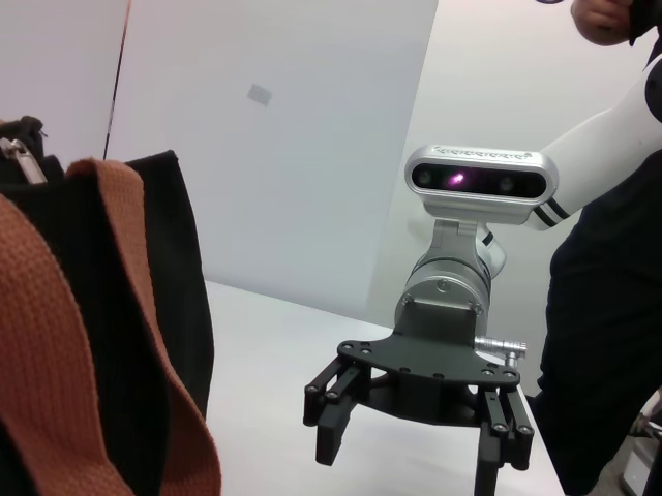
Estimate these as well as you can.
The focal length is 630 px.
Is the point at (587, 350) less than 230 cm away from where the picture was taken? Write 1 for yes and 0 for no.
1
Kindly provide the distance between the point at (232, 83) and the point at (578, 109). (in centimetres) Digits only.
104.7
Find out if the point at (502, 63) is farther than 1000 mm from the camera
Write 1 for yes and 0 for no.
1
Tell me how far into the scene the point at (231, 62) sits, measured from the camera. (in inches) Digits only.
32.5
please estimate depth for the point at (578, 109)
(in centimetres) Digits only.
155.7
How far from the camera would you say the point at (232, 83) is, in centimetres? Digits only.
83.0
